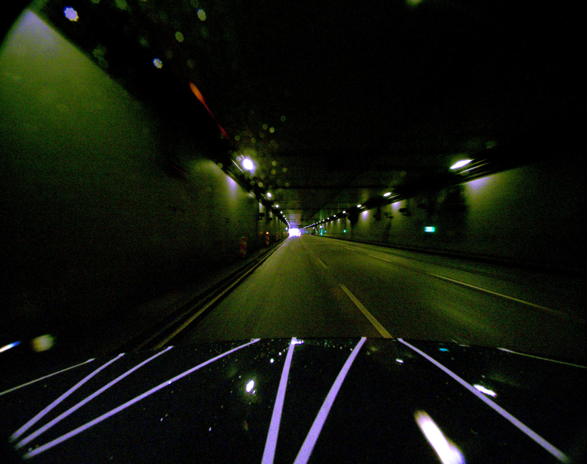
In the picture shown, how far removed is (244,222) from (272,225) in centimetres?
1527

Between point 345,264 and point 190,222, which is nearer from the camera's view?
point 190,222

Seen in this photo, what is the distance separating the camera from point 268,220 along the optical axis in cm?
2351

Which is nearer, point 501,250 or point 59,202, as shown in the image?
point 59,202

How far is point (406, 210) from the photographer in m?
17.3

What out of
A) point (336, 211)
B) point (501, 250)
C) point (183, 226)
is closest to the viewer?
point (183, 226)

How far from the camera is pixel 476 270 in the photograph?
7699 millimetres

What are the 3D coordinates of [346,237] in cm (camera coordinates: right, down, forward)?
(957, 62, 3797)

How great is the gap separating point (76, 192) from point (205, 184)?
14.4ft

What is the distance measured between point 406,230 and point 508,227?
8.36m

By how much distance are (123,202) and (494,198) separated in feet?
45.5

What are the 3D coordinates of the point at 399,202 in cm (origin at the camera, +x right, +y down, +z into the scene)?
(943, -288, 1852)

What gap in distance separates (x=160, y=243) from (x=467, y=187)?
46.1 feet

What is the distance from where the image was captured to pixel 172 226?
17.6ft

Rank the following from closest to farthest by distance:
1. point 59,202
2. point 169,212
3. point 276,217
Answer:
1. point 59,202
2. point 169,212
3. point 276,217

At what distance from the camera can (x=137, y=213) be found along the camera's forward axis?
164 inches

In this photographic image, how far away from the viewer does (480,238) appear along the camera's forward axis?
34.1 ft

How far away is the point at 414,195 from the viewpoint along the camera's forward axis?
16.2 m

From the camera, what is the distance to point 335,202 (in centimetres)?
2524

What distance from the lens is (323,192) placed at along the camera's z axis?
18.6 metres

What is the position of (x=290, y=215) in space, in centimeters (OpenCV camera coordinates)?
(-83, -403, 4315)

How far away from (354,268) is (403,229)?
37.6 feet

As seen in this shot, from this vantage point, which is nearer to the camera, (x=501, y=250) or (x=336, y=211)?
(x=501, y=250)
